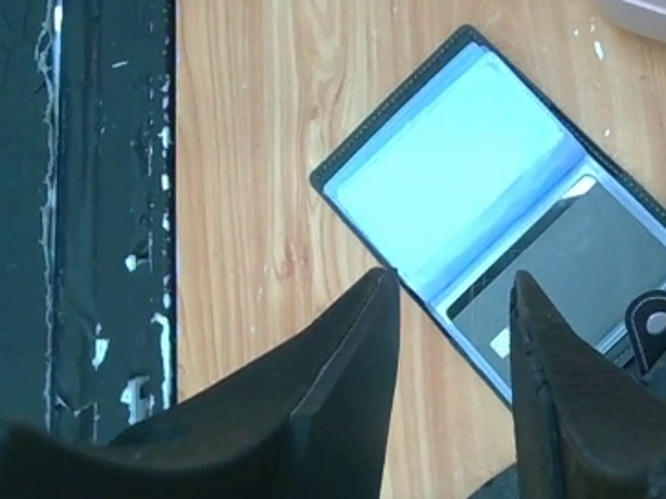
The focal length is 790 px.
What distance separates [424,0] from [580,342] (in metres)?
0.294

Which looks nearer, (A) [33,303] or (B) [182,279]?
(B) [182,279]

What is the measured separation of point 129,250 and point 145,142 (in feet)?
0.180

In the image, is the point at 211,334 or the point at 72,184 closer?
the point at 211,334

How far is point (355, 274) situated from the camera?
0.363 metres

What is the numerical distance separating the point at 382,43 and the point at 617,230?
0.144 meters

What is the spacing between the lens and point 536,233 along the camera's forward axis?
32.4 centimetres

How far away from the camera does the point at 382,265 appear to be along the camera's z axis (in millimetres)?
354

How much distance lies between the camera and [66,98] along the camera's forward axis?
0.438 metres

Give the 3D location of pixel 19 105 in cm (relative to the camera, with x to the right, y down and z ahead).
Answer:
(-16.2, -7.7, 44.6)

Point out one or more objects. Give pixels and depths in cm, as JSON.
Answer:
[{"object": "card holder", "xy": [498, 182], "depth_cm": 33.3}]

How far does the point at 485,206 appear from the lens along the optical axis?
33.3cm

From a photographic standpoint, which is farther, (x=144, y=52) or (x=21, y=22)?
(x=21, y=22)

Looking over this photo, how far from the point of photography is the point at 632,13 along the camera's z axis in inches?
11.60

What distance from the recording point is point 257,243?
0.385m

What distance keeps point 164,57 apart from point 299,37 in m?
0.075

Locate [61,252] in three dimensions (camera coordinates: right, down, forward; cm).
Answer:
(-13.2, 0.0, 42.5)

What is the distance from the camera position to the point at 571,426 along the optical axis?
7.5cm
